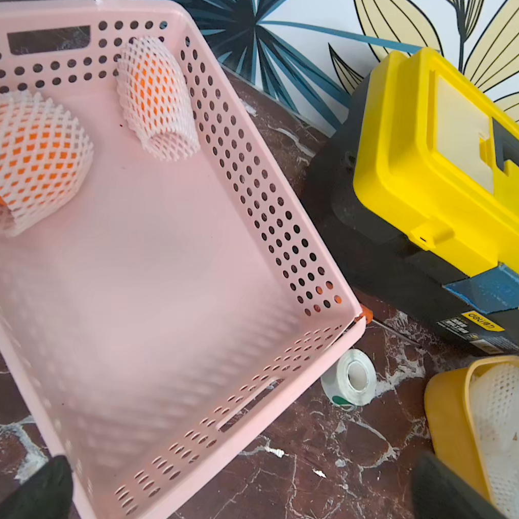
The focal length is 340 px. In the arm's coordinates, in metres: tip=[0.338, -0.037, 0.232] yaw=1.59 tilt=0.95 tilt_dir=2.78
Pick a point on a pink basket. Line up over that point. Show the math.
Pink basket: at (168, 307)
Where the gripper would land: (113, 439)
Gap right in the image ≈ 0.034 m
Gap up in the image ≈ 0.105 m
Image right, in the arm's axes = (cos(yaw), sin(yaw)) = (cos(1.59), sin(1.59)) = (-0.019, 1.000)
Image up, in the arm's axes = (-sin(yaw), cos(yaw)) = (-1.000, -0.019)
Move = gap right × image right + gap up × image up = 0.034 × (-0.019, 1.000) + 0.105 × (-1.000, -0.019) = (-0.106, 0.032) m
New position = tip + move = (0.338, -0.037) + (-0.106, 0.032) = (0.232, -0.005) m
Length of the move = √((-0.106)² + 0.032²) = 0.111 m
Lined up already (within 0.02 m)? 0.111 ≥ 0.02, so no
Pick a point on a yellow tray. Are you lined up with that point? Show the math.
Yellow tray: at (447, 390)
Where the gripper would land: (113, 439)
Gap right in the image ≈ 0.351 m
Gap up in the image ≈ 0.043 m
Image right, in the arm's axes = (cos(yaw), sin(yaw)) = (cos(1.59), sin(1.59)) = (-0.019, 1.000)
Image up, in the arm's axes = (-sin(yaw), cos(yaw)) = (-1.000, -0.019)
Move = gap right × image right + gap up × image up = 0.351 × (-0.019, 1.000) + 0.043 × (-1.000, -0.019) = (-0.050, 0.350) m
New position = tip + move = (0.338, -0.037) + (-0.050, 0.350) = (0.288, 0.313) m
Length of the move = √((-0.050)² + 0.350²) = 0.354 m
Lined up (within 0.02 m)? 0.354 ≥ 0.02, so no
